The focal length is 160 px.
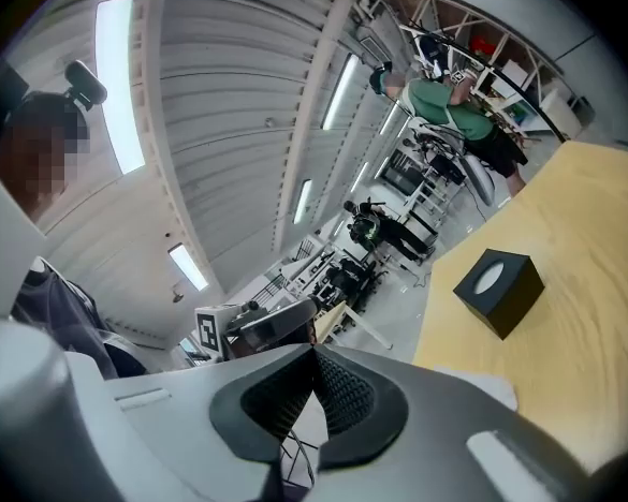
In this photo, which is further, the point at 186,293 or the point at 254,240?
the point at 254,240

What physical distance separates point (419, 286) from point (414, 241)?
2.704ft

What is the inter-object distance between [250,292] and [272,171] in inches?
150.06

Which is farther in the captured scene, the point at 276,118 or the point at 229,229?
the point at 229,229

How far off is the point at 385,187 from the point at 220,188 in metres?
4.395

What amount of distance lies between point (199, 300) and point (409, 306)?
13.235 ft

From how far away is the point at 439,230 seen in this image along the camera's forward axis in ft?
8.528

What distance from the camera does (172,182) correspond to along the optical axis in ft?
3.995

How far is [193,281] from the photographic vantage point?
210.3 centimetres

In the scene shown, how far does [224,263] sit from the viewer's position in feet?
10.334

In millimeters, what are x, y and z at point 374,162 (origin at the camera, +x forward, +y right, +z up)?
(4600, 1854, 2776)

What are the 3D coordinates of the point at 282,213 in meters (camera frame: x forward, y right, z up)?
(3.656, -0.711, 0.853)

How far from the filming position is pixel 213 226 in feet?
7.568

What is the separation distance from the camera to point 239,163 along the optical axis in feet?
6.484

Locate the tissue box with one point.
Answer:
(497,289)

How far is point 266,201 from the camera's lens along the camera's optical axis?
3013 millimetres

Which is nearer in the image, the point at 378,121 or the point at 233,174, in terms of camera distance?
the point at 233,174

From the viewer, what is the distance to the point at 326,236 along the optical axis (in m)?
4.778
